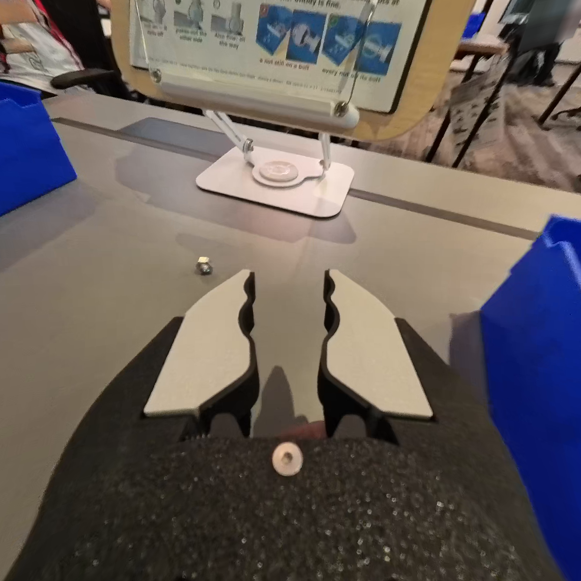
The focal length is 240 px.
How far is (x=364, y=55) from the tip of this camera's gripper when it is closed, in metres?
0.22

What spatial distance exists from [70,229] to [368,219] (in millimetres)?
377

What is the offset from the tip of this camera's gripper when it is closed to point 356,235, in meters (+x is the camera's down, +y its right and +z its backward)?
(-0.061, 0.085, -0.171)

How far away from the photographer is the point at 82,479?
49 millimetres

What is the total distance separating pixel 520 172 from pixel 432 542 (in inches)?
120.66

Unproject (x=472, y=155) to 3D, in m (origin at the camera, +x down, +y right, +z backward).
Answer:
(-1.256, 1.700, -2.277)

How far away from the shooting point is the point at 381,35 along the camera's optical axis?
20.6 cm

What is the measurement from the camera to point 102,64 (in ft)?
3.46

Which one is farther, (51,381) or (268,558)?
(51,381)

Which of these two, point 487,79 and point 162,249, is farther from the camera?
point 487,79

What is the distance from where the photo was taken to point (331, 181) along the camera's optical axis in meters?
0.39

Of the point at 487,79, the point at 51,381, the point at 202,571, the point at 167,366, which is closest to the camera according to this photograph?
the point at 202,571

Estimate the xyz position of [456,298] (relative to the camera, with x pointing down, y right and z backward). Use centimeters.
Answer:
(0.9, 17.4, -25.6)

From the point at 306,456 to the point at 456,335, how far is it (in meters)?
0.23

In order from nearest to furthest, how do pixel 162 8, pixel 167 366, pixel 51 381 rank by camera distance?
pixel 167 366, pixel 51 381, pixel 162 8

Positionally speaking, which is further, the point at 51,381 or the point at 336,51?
the point at 336,51

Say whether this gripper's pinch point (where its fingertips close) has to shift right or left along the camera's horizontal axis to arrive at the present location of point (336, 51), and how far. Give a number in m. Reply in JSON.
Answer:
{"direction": "right", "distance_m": 0.041}

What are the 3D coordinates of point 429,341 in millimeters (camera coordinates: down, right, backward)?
(47, 128, -223)

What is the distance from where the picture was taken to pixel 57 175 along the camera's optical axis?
1.115 feet

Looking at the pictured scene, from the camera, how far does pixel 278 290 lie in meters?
0.25

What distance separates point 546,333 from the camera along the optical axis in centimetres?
15.0

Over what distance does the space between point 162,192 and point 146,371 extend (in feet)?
1.18

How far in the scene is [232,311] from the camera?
0.312ft

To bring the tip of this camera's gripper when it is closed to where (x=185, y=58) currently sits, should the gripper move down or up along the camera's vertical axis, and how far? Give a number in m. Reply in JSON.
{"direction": "up", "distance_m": 0.227}

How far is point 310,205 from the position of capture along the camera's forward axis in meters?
0.35

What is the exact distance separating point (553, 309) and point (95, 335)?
1.104 ft
